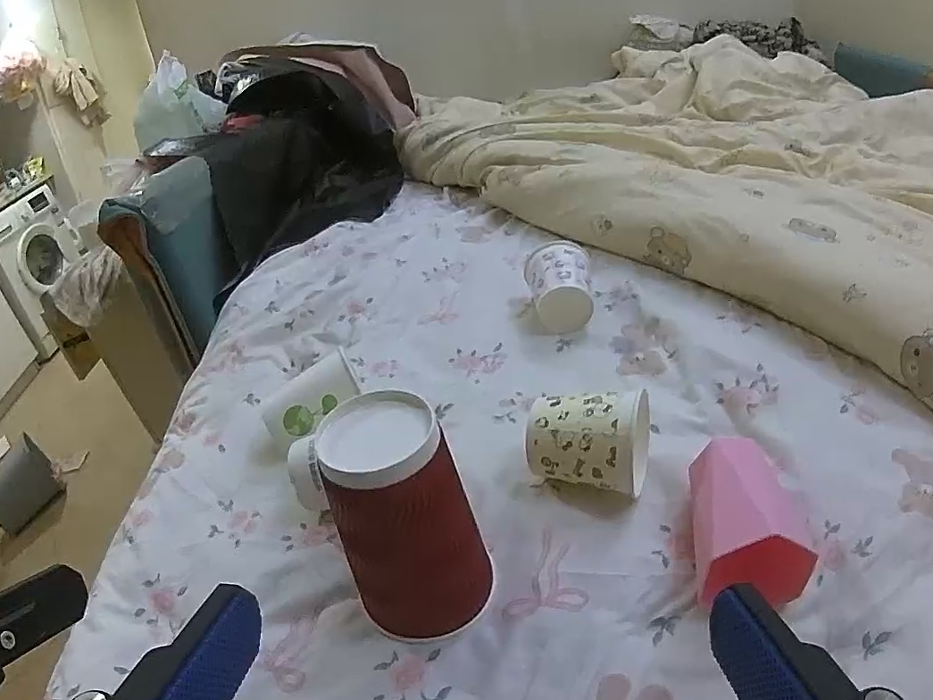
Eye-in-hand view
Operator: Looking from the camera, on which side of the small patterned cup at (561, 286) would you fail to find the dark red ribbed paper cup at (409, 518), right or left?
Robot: right
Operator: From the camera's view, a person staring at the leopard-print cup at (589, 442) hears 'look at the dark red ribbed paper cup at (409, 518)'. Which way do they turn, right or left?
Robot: left
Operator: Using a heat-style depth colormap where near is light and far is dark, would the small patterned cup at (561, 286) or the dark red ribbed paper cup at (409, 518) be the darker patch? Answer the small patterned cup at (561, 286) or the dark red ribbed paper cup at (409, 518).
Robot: the small patterned cup
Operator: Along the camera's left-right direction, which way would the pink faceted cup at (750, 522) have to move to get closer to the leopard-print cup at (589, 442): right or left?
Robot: left
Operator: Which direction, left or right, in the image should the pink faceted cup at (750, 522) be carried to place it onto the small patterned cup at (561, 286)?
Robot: left
